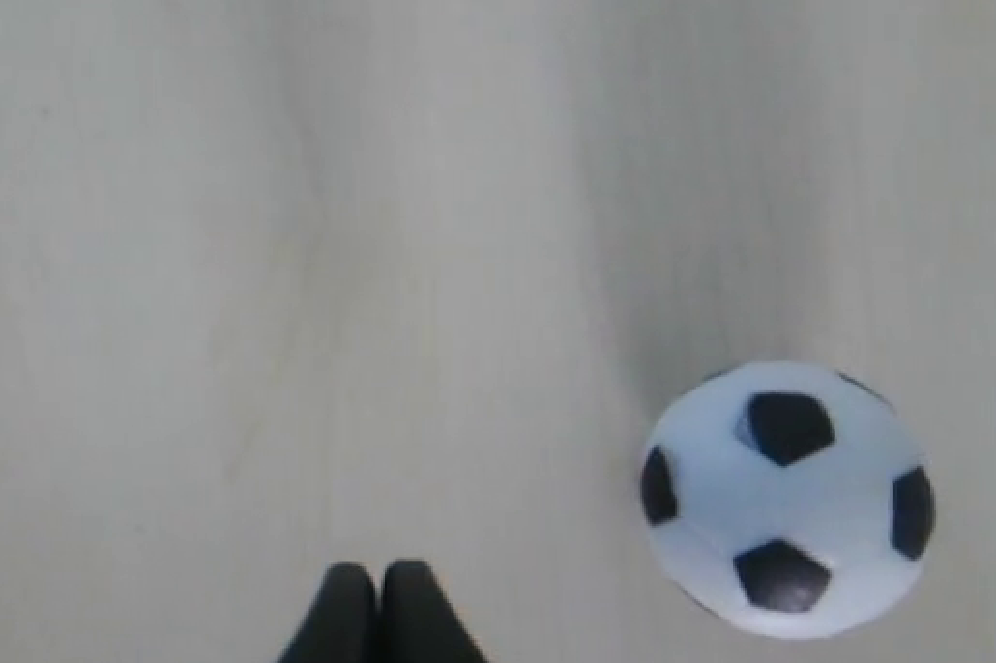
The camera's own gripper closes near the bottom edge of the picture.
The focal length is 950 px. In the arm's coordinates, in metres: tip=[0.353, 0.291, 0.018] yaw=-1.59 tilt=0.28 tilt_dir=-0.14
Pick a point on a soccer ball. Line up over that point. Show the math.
Soccer ball: pixel (788, 501)
Going straight down, the gripper lands at: (376, 578)
Gap right in the image ≈ 0.046 m
Gap up in the image ≈ 0.019 m
Image right, in the arm's axes = (cos(yaw), sin(yaw)) = (cos(-1.59), sin(-1.59)) = (-0.019, -1.000)
Image up, in the arm's axes = (-sin(yaw), cos(yaw)) = (1.000, -0.019)
Move = gap right × image right + gap up × image up = 0.046 × (-0.019, -1.000) + 0.019 × (1.000, -0.019) = (0.018, -0.046) m
New position = tip + move = (0.353, 0.291) + (0.018, -0.046) = (0.371, 0.245) m
Distance to move = √(0.018² + (-0.046)²) = 0.049 m
Lined up already (within 0.02 m)? 0.049 ≥ 0.02, so no
